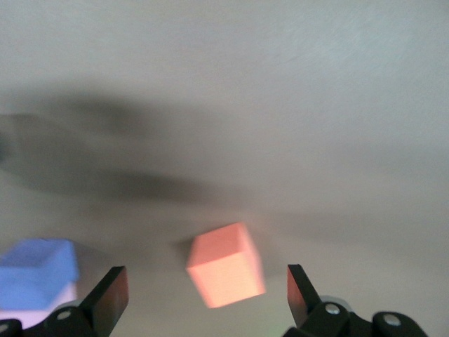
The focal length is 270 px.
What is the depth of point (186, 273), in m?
0.356
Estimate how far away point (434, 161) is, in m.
0.297
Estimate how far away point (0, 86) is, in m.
0.283
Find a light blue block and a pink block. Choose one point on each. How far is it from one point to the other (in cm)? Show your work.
Light blue block: at (39, 266), depth ≈ 29.0 cm
Pink block: at (223, 265), depth ≈ 27.6 cm
Offset in the image plane ≈ 19.8 cm
Depth offset = 29.0 − 27.6 = 1.4 cm
Straight-line distance = √(offset in the image plane² + depth offset²) = √(19.8² + 1.4²) = 19.8 cm
